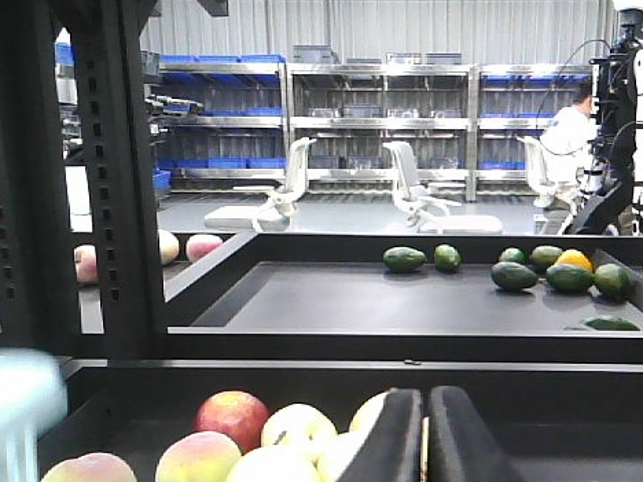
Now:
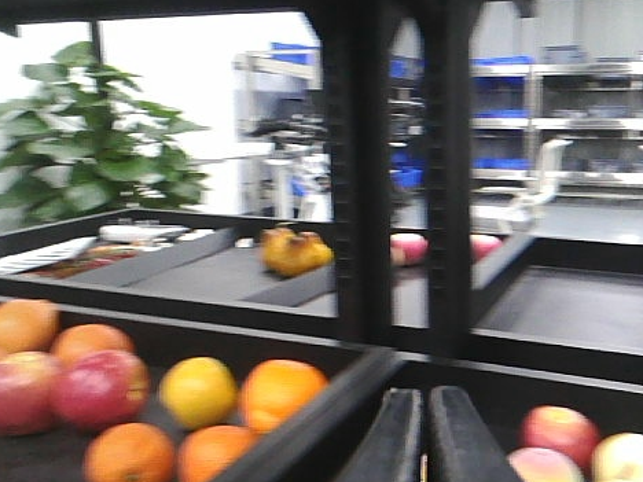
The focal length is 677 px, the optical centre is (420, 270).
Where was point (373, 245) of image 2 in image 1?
[44, 251]
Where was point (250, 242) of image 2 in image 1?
out of view
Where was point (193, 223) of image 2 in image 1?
out of view
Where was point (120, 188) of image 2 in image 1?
out of view
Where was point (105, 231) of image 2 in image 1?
out of view
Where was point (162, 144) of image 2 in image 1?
out of view
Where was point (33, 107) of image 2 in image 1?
out of view
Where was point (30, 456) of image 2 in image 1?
out of view
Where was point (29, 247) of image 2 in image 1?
out of view
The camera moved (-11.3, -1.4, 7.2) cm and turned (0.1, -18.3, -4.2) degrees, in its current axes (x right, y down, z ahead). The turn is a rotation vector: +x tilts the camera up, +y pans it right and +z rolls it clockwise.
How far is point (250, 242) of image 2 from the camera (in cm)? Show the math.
Same point in image 1: out of view, so can't triangulate
Depth by eye ≈ 179.5 cm
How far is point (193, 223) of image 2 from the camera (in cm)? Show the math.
Same point in image 1: out of view, so can't triangulate
Depth by eye ≈ 186.2 cm
